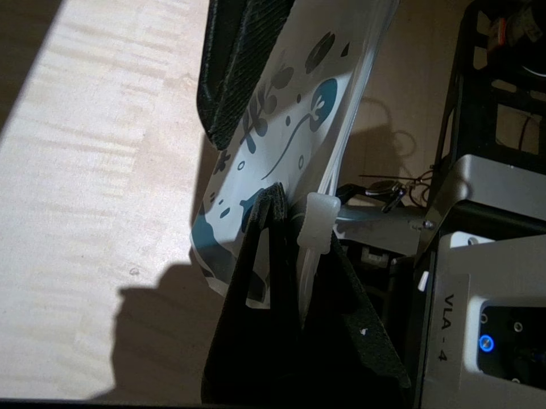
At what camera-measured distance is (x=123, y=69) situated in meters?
0.234

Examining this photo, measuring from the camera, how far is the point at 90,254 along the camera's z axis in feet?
0.671

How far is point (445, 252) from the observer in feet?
1.232

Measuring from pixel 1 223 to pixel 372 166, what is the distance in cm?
107.0

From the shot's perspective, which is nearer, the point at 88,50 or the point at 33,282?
the point at 33,282

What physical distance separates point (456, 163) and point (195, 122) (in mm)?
290

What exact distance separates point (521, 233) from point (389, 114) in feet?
2.930

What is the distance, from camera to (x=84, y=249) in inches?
8.05

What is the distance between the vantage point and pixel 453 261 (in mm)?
360

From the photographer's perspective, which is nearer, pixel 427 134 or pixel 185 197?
pixel 185 197

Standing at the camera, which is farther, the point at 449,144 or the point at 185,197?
the point at 449,144

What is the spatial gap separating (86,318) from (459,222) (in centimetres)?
35.7

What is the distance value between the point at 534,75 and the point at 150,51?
0.423 metres

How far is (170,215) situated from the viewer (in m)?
0.220

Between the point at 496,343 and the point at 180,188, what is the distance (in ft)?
1.135

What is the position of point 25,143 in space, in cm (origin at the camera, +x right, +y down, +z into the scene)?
(-14.6, -3.6, 21.0)

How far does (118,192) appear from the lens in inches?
8.51

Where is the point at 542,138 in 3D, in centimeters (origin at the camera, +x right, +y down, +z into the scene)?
(29.6, -7.2, 42.2)

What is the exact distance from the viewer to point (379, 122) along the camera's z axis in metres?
1.200

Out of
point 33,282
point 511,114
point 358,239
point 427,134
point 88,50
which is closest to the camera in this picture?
point 33,282

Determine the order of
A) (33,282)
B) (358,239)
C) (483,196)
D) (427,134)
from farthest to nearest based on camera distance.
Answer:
(427,134) > (358,239) > (483,196) > (33,282)

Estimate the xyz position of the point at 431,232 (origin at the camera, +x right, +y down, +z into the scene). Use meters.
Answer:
(0.171, 0.030, 0.410)

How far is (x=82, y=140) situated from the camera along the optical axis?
0.218 meters
